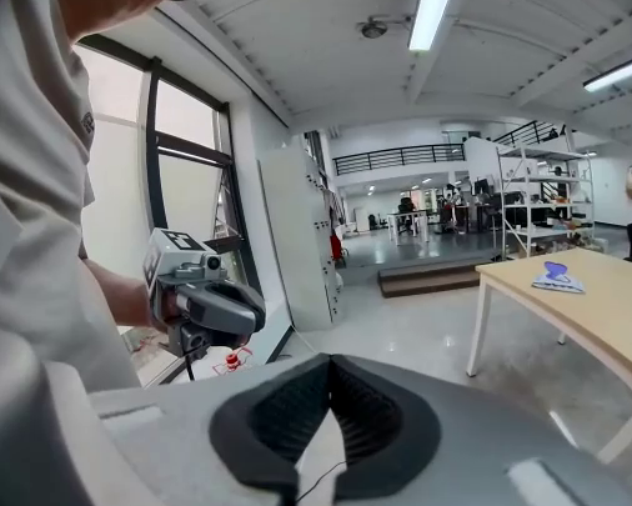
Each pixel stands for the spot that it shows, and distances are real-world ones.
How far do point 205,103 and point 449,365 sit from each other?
3.211 metres

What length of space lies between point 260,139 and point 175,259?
2134 millimetres

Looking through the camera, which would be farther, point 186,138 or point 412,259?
point 412,259

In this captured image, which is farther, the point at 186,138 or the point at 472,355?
the point at 186,138

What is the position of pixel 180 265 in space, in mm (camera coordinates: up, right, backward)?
(-15, -177, -219)

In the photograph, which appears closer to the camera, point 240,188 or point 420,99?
point 240,188

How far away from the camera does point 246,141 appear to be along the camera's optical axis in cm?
173.8

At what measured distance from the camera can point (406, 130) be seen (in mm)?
4296

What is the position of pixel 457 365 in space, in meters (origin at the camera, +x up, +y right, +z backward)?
(-0.837, 1.042, -1.040)

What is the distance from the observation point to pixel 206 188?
167.7cm

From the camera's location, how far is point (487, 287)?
78.1 centimetres

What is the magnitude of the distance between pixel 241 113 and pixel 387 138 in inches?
167.51

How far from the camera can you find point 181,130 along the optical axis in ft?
4.286

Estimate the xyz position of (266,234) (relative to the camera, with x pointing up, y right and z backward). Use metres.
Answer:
(0.190, -0.499, -1.879)

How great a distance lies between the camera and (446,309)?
1.799 m

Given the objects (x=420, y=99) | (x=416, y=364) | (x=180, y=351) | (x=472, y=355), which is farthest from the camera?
(x=420, y=99)

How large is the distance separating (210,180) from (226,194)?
0.216 meters

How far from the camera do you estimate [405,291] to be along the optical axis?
2.337m

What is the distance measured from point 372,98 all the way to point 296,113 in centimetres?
123.9

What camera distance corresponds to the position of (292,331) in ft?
6.649

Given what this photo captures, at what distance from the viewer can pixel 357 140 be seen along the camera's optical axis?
4.681m

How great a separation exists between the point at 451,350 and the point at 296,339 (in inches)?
58.41

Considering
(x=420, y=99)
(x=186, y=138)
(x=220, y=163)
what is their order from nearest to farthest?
(x=186, y=138) < (x=220, y=163) < (x=420, y=99)
